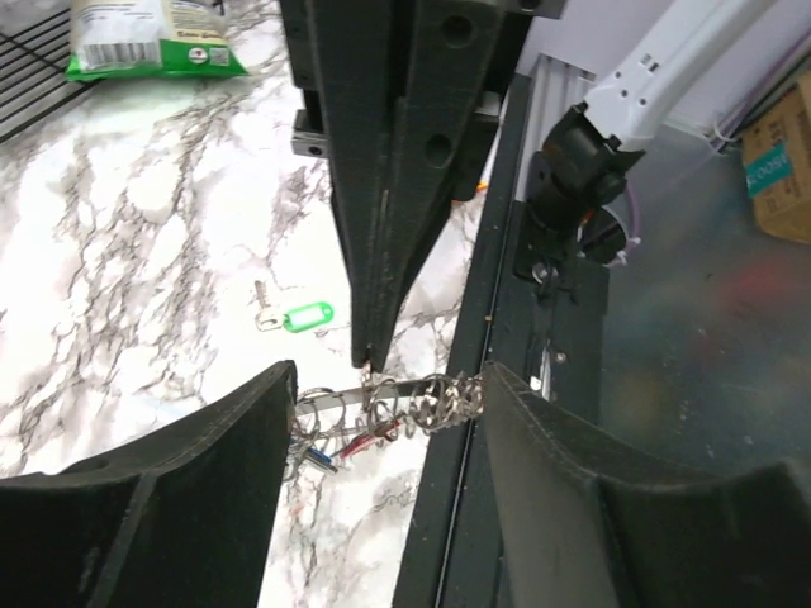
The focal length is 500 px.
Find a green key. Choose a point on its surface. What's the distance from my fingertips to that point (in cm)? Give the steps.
Where the fingertips would meet: at (387, 372), depth: about 14.9 cm
Green key: at (306, 317), depth: about 46.6 cm
Ahead = object depth - fingertip depth = 46.6 - 14.9 = 31.7 cm
Right of the fingertips: about -9.0 cm
Down from the fingertips: about -1.2 cm
Straight-line distance = sqrt(ahead^2 + right^2 + down^2) = sqrt(31.7^2 + (-9.0)^2 + (-1.2)^2) = 33.0 cm
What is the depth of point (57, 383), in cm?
39.3
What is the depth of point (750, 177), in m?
0.695
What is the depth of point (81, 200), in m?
0.470
